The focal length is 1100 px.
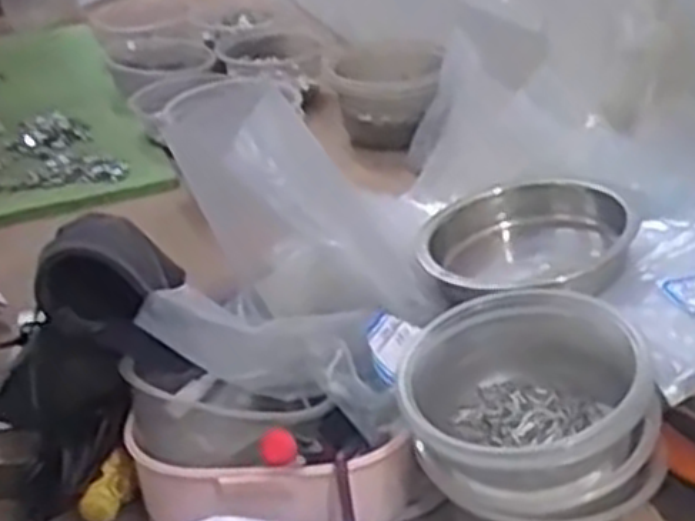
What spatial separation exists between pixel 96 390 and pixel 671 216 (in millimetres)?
344

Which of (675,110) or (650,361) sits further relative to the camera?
(675,110)

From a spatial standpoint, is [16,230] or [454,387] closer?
[454,387]

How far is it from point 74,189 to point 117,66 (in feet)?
0.742

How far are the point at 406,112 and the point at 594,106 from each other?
0.327m

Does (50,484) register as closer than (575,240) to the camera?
Yes

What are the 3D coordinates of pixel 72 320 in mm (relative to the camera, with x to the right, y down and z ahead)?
(-145, 32, 575)

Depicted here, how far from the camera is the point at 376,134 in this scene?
0.985m

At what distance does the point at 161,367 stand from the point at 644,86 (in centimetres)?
32.8

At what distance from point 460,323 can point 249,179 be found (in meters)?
0.132

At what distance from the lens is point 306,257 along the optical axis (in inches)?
25.18

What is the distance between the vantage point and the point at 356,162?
1012mm

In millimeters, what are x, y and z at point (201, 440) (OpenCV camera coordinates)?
(-78, 97, 590)

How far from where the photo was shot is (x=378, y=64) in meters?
1.041

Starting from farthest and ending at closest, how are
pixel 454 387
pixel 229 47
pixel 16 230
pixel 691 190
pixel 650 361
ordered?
pixel 229 47 > pixel 16 230 > pixel 691 190 > pixel 454 387 > pixel 650 361

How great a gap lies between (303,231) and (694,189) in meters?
0.228

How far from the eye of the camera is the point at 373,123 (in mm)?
974

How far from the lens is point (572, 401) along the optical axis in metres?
0.550

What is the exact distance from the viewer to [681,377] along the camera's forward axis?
0.501 metres

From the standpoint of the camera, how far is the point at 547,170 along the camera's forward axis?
2.245 ft

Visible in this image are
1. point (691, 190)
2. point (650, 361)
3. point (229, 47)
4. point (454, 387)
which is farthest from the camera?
point (229, 47)

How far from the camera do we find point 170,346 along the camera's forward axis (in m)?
0.573

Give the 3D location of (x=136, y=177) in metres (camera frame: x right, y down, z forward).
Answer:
(-0.185, -0.072, 0.957)
